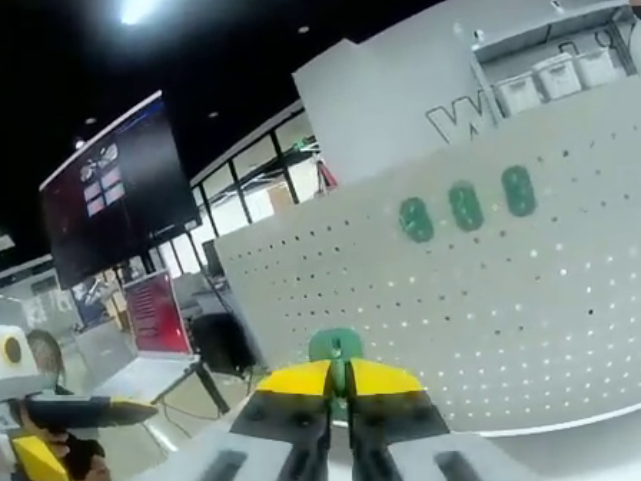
Roughly how far is the dark wall screen at (118, 189) from the pegboard at (532, 297) in the actual scene?
a: 1.27 m b: 0.56 m c: 0.84 m
=> c
Which is further off, the surface at (356, 40) or the pegboard at (532, 297)?
a: the surface at (356, 40) b: the pegboard at (532, 297)
=> a
Compute the depth of the dark wall screen at (118, 189) in camera coordinates.
a: 0.64 m b: 2.48 m c: 1.00 m d: 1.58 m
=> a
Which is nearer to the camera, would you say: the surface at (226, 360) or the surface at (93, 297)?
a: the surface at (226, 360) b: the surface at (93, 297)
=> a
Tell me the distance between the surface at (322, 173) and the surface at (409, 289).
a: 4.43 m b: 2.69 m c: 1.63 m
=> b
Given the surface at (246, 132) and the surface at (409, 289), return the one farther from the camera.
a: the surface at (246, 132) b: the surface at (409, 289)
=> a
For this image, determine the depth of the surface at (415, 75).
a: 2.39 m b: 4.75 m c: 1.20 m
=> a
